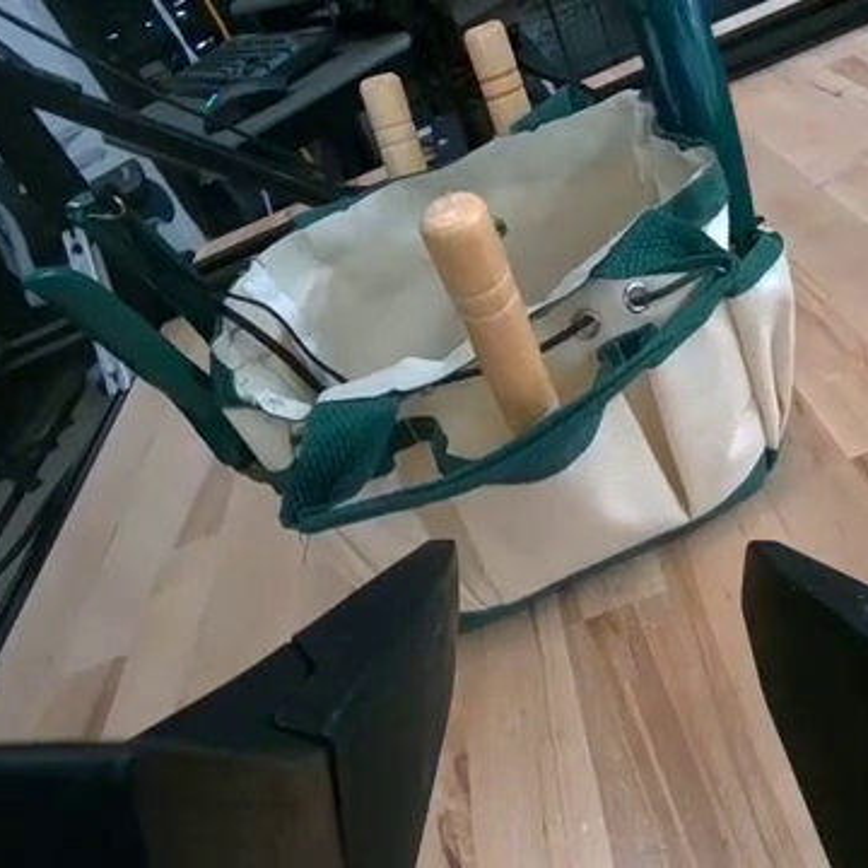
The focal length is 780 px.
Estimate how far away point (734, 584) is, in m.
0.296
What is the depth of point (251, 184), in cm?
69.1
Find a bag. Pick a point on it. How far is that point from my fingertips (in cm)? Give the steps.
Where the fingertips would meet: pixel (617, 567), depth ≈ 10.9 cm
Bag: pixel (341, 406), depth ≈ 23.2 cm
Forward = object depth - fingertip depth = 23.2 - 10.9 = 12.3 cm
Right of the fingertips ≈ -7.0 cm
Down from the fingertips ≈ -2.7 cm
Straight-line distance = √(forward² + right² + down²) = √(12.3² + (-7.0)² + (-2.7)²) = 14.4 cm
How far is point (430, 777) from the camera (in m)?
0.089
